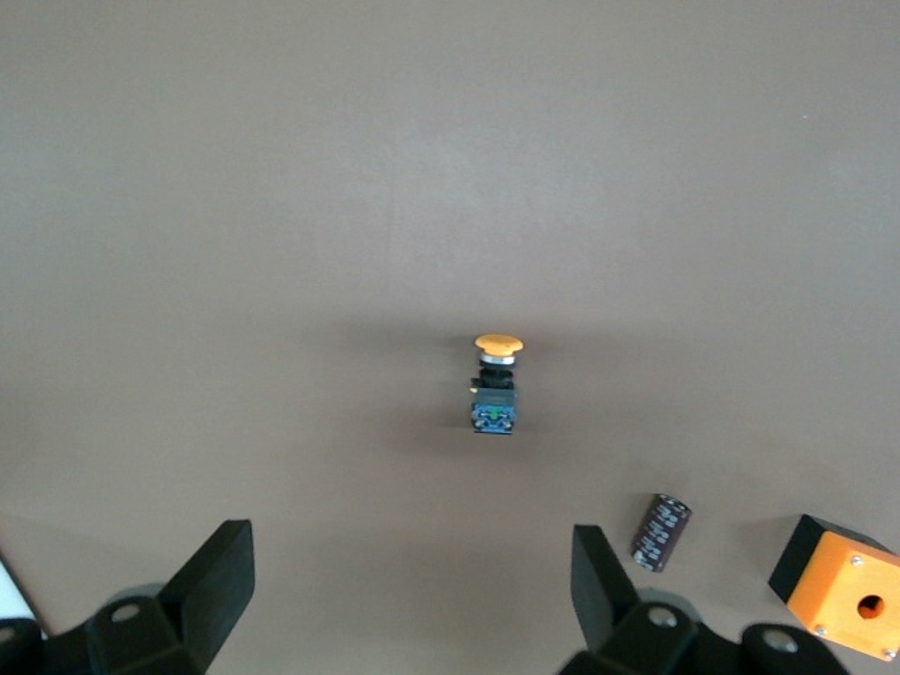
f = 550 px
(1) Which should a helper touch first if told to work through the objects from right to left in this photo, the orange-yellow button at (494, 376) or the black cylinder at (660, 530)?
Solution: the black cylinder
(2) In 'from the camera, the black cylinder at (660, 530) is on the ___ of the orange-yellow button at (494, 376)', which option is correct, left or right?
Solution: right
